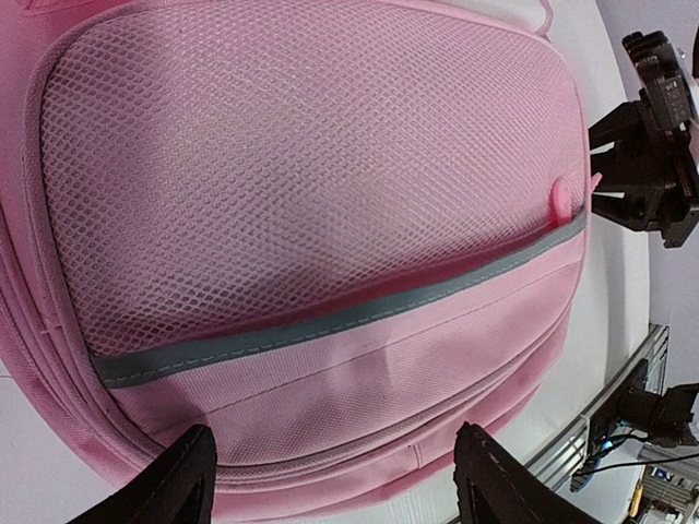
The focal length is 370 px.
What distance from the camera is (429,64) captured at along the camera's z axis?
0.101 m

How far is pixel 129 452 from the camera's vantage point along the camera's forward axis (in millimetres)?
89

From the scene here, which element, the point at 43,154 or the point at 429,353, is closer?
the point at 43,154

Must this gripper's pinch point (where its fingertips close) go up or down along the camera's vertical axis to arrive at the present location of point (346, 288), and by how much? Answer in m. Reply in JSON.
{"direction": "up", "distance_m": 0.043}

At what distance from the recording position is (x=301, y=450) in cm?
10.9

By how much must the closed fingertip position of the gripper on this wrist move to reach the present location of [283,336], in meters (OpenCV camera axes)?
(-0.016, -0.030, 0.003)

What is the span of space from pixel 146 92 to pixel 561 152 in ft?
0.496

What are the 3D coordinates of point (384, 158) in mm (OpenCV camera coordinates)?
(12, -27, 101)

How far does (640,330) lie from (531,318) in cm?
55.0

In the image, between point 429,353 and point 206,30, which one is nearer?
point 206,30

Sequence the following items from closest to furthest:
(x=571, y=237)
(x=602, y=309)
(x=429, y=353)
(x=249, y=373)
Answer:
(x=249, y=373) → (x=429, y=353) → (x=571, y=237) → (x=602, y=309)

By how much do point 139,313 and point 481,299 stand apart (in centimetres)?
11.0

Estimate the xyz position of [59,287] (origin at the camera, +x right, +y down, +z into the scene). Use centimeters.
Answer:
(-6.9, 0.8, 7.4)

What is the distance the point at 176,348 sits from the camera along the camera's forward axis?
0.086 meters

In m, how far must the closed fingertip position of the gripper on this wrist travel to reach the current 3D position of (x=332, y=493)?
0.072

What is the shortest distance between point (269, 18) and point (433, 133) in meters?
0.057

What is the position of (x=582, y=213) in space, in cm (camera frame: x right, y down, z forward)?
(11.4, -2.0, 14.9)

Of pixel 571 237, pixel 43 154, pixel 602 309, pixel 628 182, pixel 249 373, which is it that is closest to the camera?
pixel 43 154

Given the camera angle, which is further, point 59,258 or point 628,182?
point 628,182

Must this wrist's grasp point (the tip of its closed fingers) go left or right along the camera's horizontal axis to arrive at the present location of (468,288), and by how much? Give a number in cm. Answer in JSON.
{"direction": "right", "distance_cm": 4.3}

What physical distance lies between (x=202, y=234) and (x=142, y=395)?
0.153ft

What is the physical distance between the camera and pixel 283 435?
105 millimetres

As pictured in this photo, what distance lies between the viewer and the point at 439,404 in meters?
0.136

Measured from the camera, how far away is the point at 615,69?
42.5 centimetres

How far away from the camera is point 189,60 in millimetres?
75

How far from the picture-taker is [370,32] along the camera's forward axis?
9.3cm

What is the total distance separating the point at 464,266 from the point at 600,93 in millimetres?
484
